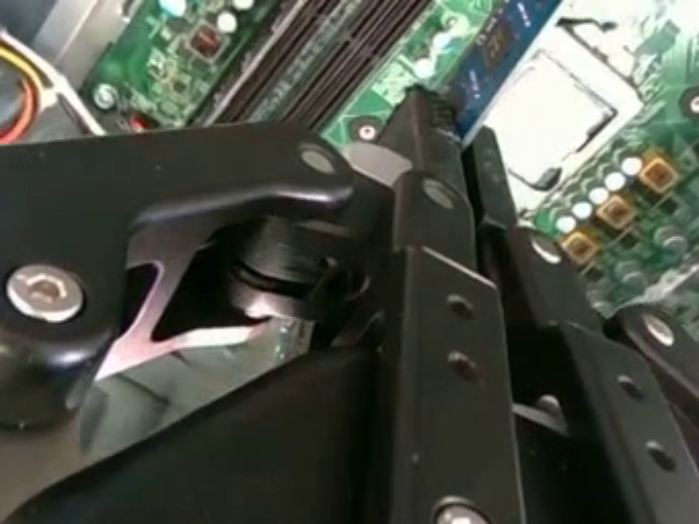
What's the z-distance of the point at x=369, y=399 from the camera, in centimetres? 8.6 centimetres
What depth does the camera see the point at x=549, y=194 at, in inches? 10.6 inches
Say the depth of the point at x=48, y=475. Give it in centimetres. 7.3 centimetres
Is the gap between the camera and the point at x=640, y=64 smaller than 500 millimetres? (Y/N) Y
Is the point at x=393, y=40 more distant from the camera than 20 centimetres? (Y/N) Y
